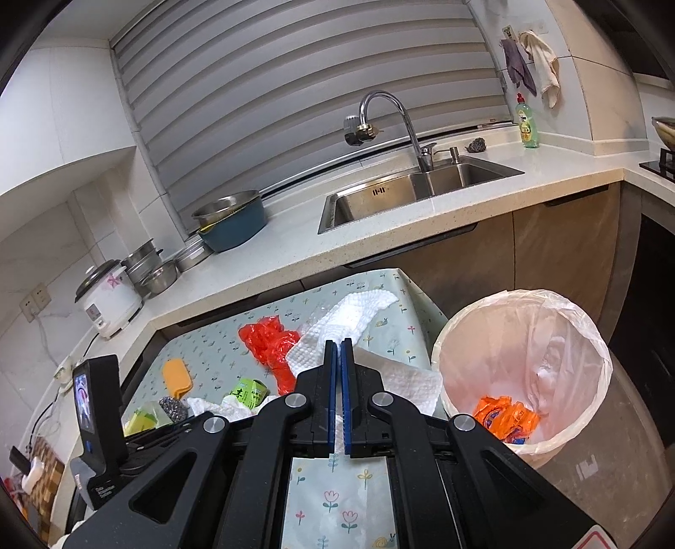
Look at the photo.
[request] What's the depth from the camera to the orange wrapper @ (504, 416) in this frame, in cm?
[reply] The camera is 37.1 centimetres from the orange wrapper @ (504, 416).
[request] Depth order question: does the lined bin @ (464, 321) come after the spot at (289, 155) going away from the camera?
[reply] no
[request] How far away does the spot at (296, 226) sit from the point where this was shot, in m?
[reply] Roughly 0.766 metres.
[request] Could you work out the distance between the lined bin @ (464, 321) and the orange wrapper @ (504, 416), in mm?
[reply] They're about 230 millimetres apart.
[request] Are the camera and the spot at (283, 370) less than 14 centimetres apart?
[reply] no
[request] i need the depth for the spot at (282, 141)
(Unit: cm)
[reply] Estimated at 94.4 centimetres.
